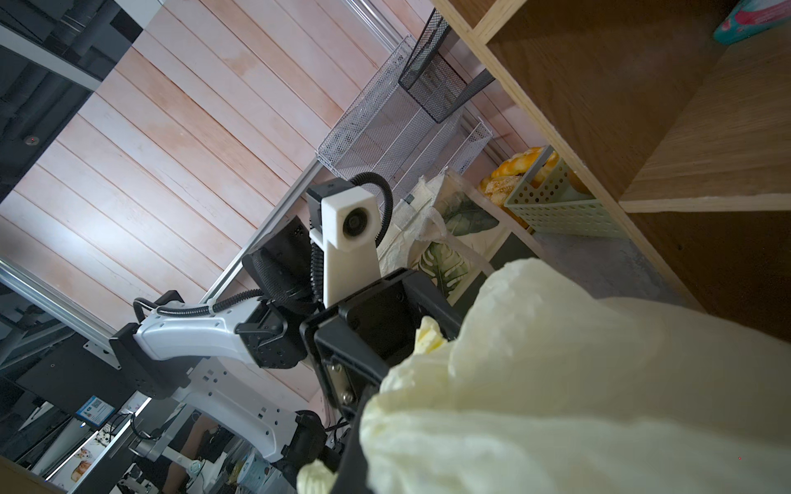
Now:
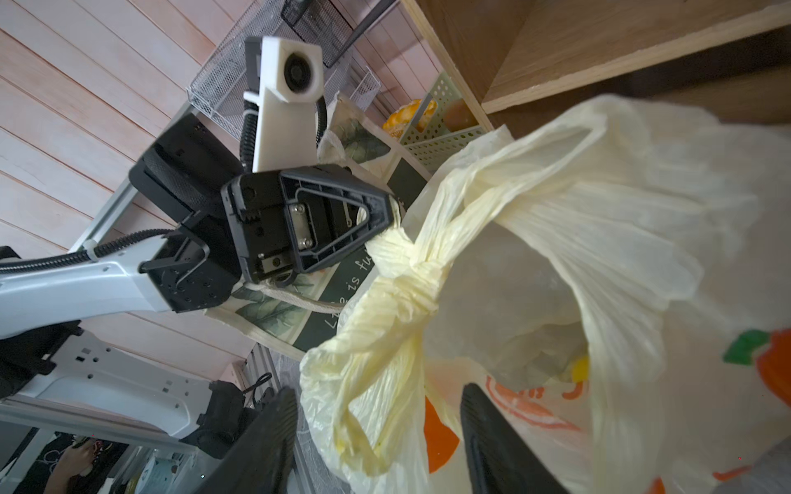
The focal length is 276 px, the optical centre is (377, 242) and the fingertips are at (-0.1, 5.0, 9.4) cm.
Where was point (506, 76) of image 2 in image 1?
[660, 170]
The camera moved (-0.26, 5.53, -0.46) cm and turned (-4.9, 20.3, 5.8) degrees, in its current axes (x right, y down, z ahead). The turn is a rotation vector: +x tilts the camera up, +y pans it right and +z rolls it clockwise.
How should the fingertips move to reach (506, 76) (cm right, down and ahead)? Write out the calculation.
Same point in image 1: (660, 170)
Lens distortion: small, but non-square pixels can throw off triangulation
Depth by eye ≈ 23.8 cm
Right of the camera ≈ 11.2 cm
Down from the camera ≈ -13.4 cm
Offset = (right, down, depth) − fingertips = (11.2, -13.4, 23.8) − (-0.1, 5.0, 9.4) = (11.3, -18.4, 14.4) cm
Would the fingertips close on that exact spot? no
